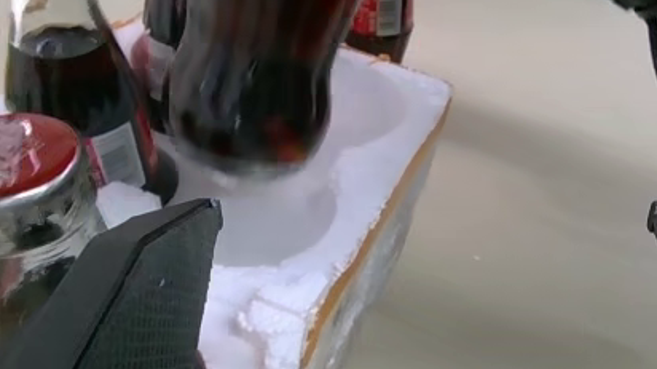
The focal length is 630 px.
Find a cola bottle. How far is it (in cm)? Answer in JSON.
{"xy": [69, 74], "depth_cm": 22.8}
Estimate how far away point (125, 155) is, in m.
0.253
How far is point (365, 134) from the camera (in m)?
0.288
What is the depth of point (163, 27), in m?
0.293
